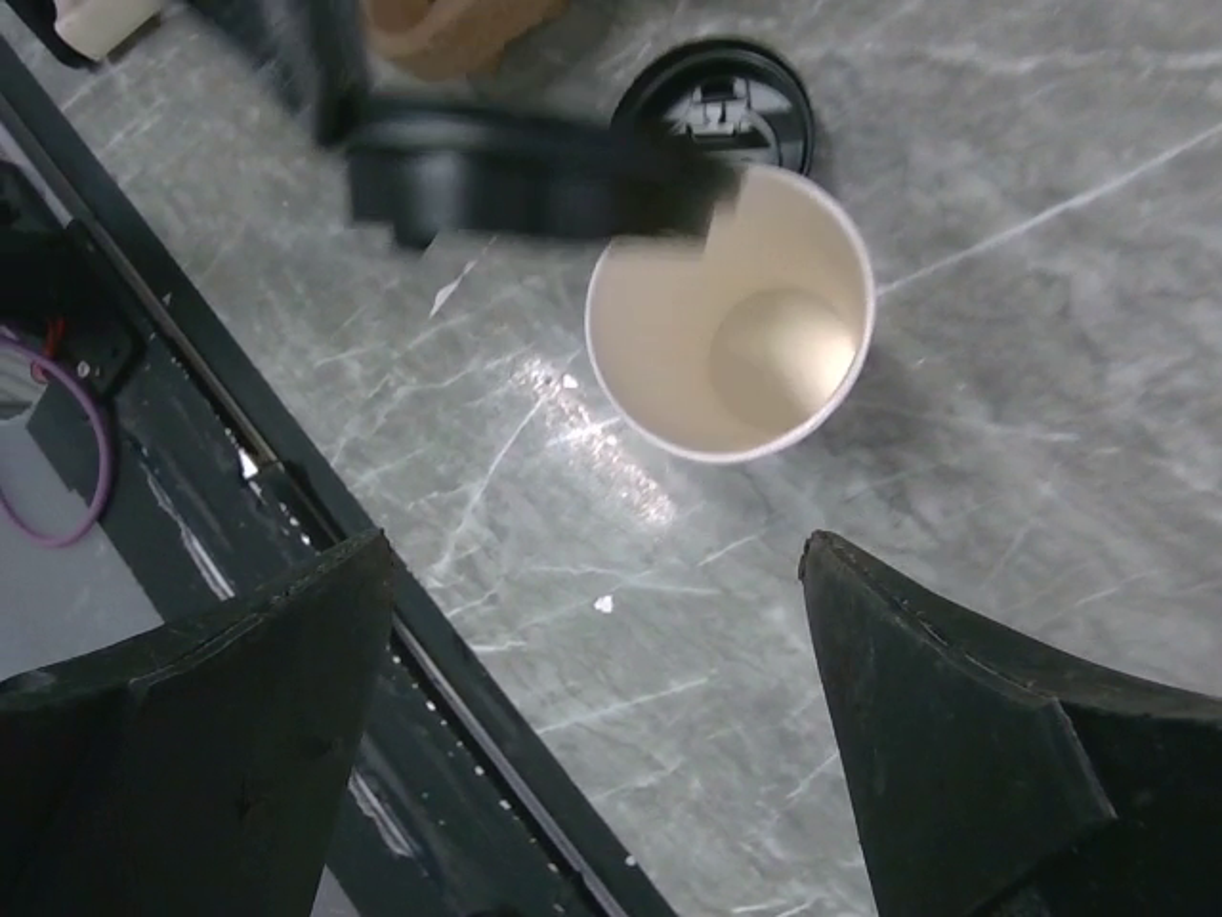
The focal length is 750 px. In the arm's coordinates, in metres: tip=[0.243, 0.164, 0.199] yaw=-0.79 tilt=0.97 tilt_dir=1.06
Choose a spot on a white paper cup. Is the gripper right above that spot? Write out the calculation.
White paper cup: pixel (732, 342)
Going straight down, the gripper lands at: (783, 514)
Error right in the picture ≈ -0.020 m
Error up in the picture ≈ 0.075 m
Picture right, in the arm's axes = (cos(yaw), sin(yaw)) = (cos(-0.79), sin(-0.79)) = (0.704, -0.710)
Picture up, in the arm's axes = (-sin(yaw), cos(yaw)) = (0.710, 0.704)
Move = error right × picture right + error up × picture up = -0.020 × (0.704, -0.710) + 0.075 × (0.710, 0.704) = (0.039, 0.067) m
Target = tip + move = (0.243, 0.164) + (0.039, 0.067) = (0.282, 0.231) m
Distance to move = √(0.039² + 0.067²) = 0.078 m
Lined up (within 0.02 m)? 0.078 ≥ 0.02, so no
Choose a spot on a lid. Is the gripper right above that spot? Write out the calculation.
Lid: pixel (728, 94)
Going straight down, the gripper lands at: (783, 514)
Error right in the picture ≈ -0.022 m
Error up in the picture ≈ 0.188 m
Picture right, in the arm's axes = (cos(yaw), sin(yaw)) = (cos(-0.79), sin(-0.79)) = (0.704, -0.710)
Picture up, in the arm's axes = (-sin(yaw), cos(yaw)) = (0.710, 0.704)
Move = error right × picture right + error up × picture up = -0.022 × (0.704, -0.710) + 0.188 × (0.710, 0.704) = (0.118, 0.148) m
Target = tip + move = (0.243, 0.164) + (0.118, 0.148) = (0.361, 0.312) m
Distance to move = √(0.118² + 0.148²) = 0.189 m
Lined up (within 0.02 m)? 0.189 ≥ 0.02, so no
